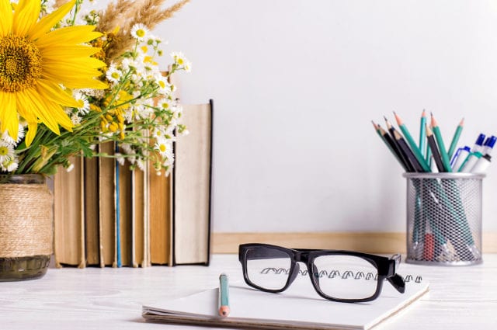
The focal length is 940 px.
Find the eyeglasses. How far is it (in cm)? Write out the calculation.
Pixel: (319, 271)
Opposite edges: (240, 262), (403, 280)
Span in the image = sqrt((403 - 240)^2 + (280 - 262)^2) = 164 px
Physical span: about 13.9 cm
Depth = focal length * physical span / span in the image = 940 * 13.9 / 164 = 79.7 cm
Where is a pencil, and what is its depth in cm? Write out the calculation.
Pixel: (440, 145)
Opposite edges: (432, 113), (449, 171)
Span in the image = sqrt((449 - 432)^2 + (171 - 113)^2) = 60 px
Physical span: about 6.4 cm
Depth = focal length * physical span / span in the image = 940 * 6.4 / 60 = 100.3 cm
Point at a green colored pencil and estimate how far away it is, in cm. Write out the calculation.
Pixel: (412, 144)
Opposite edges: (394, 111), (428, 171)
Span in the image = sqrt((428 - 394)^2 + (171 - 111)^2) = 69 px
Physical span: about 7.5 cm
Depth = focal length * physical span / span in the image = 940 * 7.5 / 69 = 102.2 cm
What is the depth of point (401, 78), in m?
1.108
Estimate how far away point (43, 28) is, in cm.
81.1
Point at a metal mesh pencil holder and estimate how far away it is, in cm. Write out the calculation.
Pixel: (444, 218)
Opposite edges: (443, 173), (445, 264)
Span in the image = sqrt((445 - 443)^2 + (264 - 173)^2) = 91 px
Physical span: about 9.7 cm
Depth = focal length * physical span / span in the image = 940 * 9.7 / 91 = 100.2 cm
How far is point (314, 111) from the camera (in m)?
1.106
